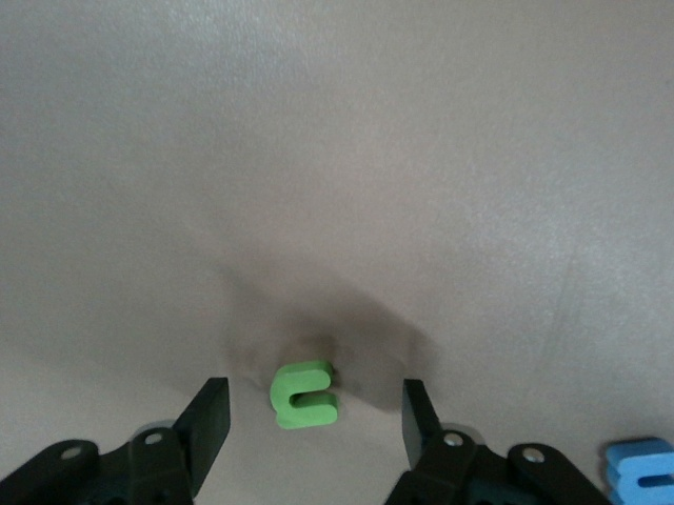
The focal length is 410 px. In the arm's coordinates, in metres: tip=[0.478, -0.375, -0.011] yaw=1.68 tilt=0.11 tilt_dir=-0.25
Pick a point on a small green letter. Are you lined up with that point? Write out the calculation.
Small green letter: pixel (302, 407)
Spot straight below the gripper: (314, 411)
Error right in the image ~ -0.003 m
Error up in the image ~ 0.007 m
Image right, in the arm's axes = (cos(yaw), sin(yaw)) = (cos(1.68), sin(1.68)) = (-0.109, 0.994)
Image up, in the arm's axes = (-sin(yaw), cos(yaw)) = (-0.994, -0.109)
Move = error right * image right + error up * image up = -0.003 * (-0.109, 0.994) + 0.007 * (-0.994, -0.109) = (-0.007, -0.004) m
Target = tip + move = (0.478, -0.375) + (-0.007, -0.004) = (0.471, -0.379) m
Length of the move = sqrt((-0.007)**2 + (-0.004)**2) = 0.008 m
Lined up (within 0.02 m)? 0.008 < 0.02, so yes
